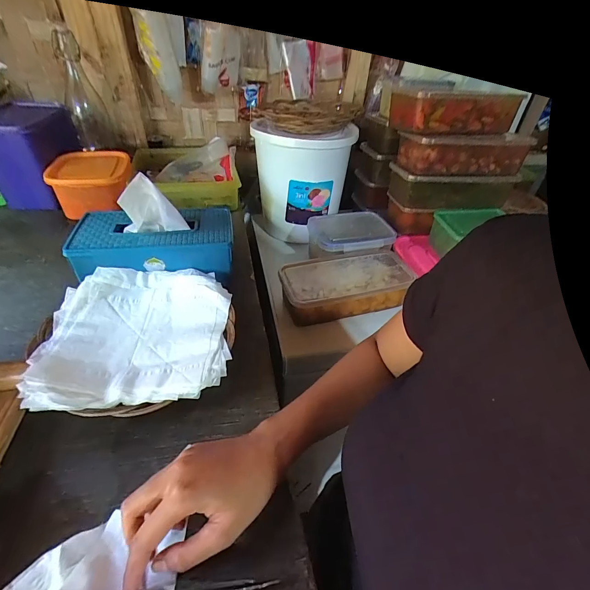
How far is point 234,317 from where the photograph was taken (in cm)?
45.7

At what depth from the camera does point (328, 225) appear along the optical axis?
0.75 metres

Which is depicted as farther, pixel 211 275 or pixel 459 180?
pixel 459 180

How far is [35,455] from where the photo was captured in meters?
0.33

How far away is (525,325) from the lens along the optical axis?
1.458ft

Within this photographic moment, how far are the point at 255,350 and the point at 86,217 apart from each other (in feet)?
1.19

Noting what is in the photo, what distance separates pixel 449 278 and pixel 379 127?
490 mm

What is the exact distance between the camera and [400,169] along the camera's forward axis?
26.87 inches

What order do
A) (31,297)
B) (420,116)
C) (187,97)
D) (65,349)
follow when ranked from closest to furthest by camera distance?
(65,349), (31,297), (420,116), (187,97)

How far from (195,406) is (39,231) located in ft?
1.72

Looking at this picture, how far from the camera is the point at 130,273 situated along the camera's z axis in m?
0.50

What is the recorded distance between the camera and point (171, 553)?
0.816 ft

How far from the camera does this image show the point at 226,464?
27.5 cm

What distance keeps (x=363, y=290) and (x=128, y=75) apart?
72.4 cm

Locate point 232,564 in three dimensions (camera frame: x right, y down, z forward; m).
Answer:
(-0.052, 0.226, 0.275)

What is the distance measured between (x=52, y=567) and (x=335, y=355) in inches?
17.33

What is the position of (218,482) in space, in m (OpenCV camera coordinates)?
(-0.061, 0.150, 0.263)

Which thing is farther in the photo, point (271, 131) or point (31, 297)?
point (271, 131)

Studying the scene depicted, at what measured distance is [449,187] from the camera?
667 mm

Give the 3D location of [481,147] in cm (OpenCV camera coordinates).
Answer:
(35.6, -28.2, 62.8)

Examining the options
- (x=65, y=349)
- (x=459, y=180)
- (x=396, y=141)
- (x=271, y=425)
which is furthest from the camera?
(x=396, y=141)

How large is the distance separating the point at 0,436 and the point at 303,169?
0.65m

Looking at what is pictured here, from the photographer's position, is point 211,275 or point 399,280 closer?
point 211,275
